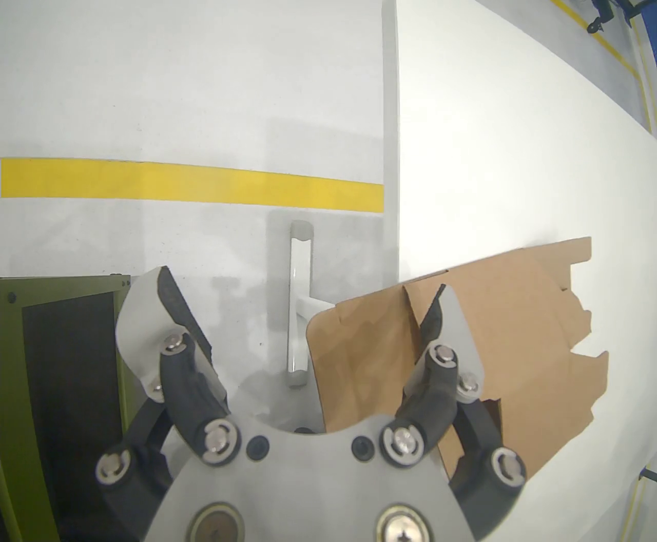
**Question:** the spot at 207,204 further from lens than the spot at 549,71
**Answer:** Yes.

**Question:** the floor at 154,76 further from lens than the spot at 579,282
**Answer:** Yes.

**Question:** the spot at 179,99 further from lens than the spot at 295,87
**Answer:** No.

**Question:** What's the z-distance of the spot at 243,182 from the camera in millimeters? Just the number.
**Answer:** 704

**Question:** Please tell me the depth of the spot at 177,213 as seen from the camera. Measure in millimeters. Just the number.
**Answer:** 650

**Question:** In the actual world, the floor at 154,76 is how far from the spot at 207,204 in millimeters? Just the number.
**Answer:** 375

